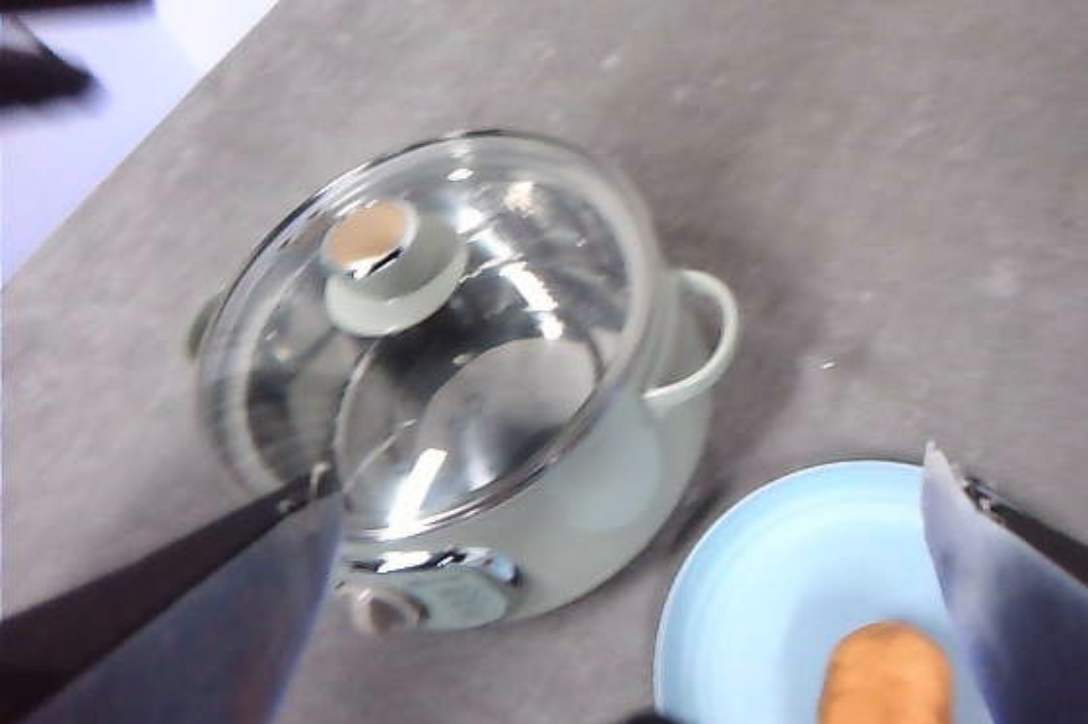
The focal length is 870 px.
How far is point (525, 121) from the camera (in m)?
0.65
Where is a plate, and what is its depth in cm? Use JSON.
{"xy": [818, 556], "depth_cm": 41.6}
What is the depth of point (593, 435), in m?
0.34
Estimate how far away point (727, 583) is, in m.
0.42
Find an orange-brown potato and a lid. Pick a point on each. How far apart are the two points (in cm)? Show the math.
Orange-brown potato: at (886, 701), depth: about 35.9 cm
Lid: at (356, 362), depth: about 44.4 cm
Offset across the image: about 27.9 cm
Depth offset = 44.4 - 35.9 = 8.5 cm
Distance = sqrt(offset across the image^2 + depth offset^2) = sqrt(27.9^2 + 8.5^2) = 29.2 cm
